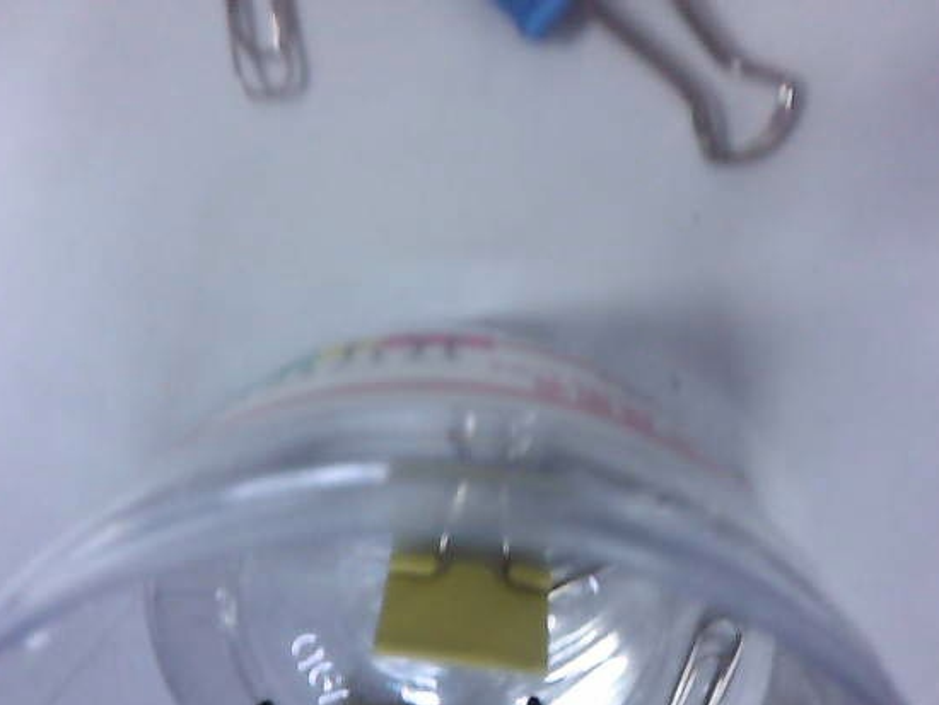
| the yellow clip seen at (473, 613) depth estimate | 11.5 cm |
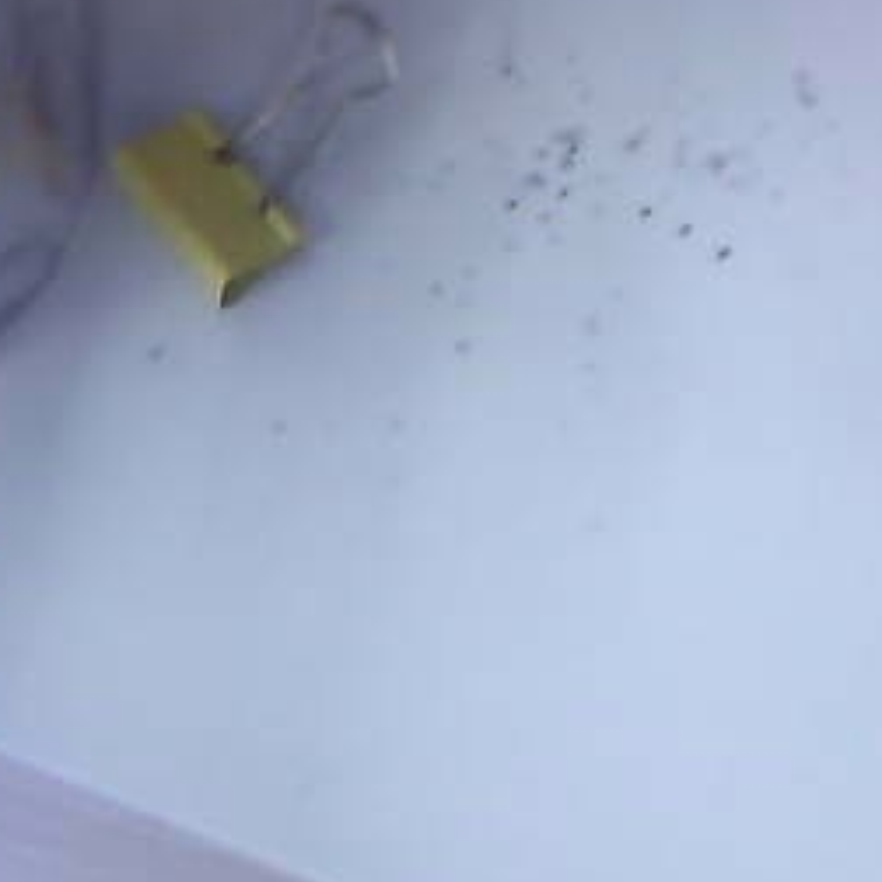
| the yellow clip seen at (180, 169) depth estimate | 23.5 cm |
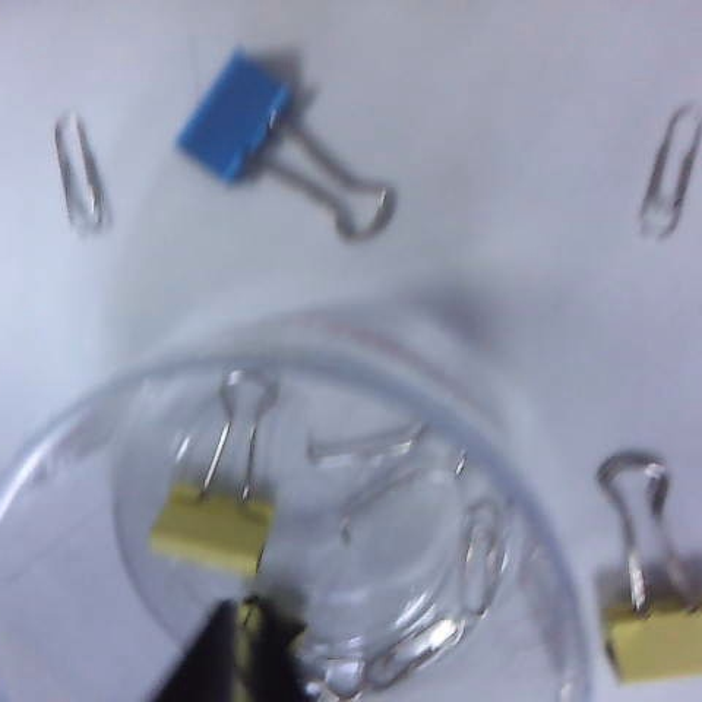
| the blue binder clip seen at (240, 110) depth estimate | 14.7 cm |
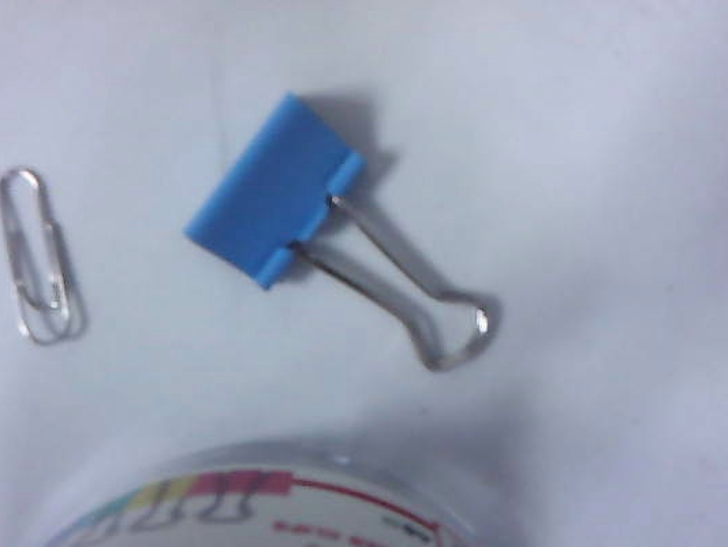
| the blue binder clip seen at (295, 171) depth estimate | 7.0 cm |
